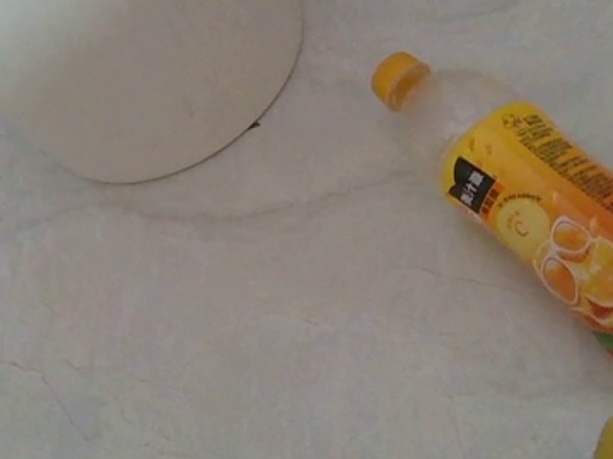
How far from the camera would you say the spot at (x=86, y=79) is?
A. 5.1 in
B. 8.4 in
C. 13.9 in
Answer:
C
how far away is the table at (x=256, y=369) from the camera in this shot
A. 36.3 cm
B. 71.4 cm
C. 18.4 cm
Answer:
A
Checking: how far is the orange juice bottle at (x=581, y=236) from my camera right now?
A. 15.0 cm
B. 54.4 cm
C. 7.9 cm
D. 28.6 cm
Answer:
D
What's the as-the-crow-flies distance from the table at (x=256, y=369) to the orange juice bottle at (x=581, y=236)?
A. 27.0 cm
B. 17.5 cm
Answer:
B
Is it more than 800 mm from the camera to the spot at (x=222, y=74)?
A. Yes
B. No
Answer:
B
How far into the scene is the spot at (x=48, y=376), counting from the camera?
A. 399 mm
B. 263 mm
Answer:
A
